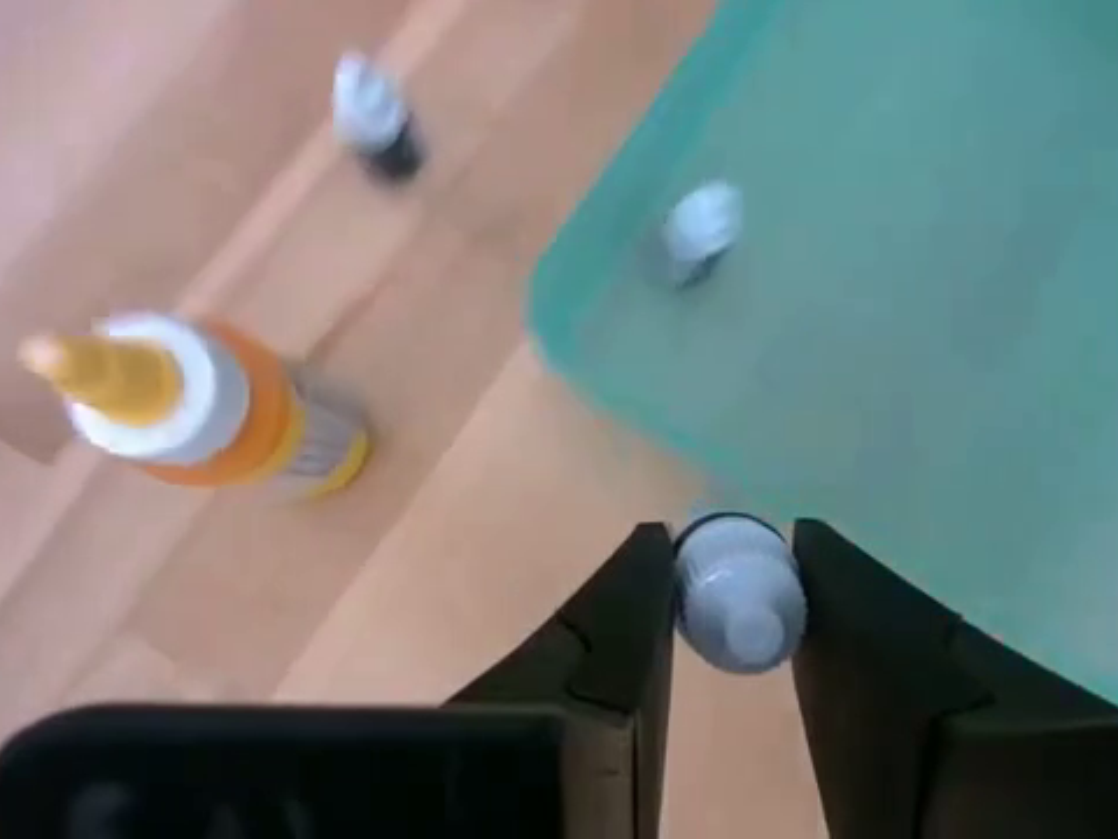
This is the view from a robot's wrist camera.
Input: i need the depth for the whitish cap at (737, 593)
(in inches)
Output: About 3.4 in.
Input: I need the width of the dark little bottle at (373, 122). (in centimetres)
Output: About 2.3 cm.
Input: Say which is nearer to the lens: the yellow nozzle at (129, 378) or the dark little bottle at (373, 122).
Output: The yellow nozzle.
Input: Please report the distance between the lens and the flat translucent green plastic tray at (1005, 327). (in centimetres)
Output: About 25.4 cm.
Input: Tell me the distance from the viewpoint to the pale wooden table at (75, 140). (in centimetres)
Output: About 22.7 cm.
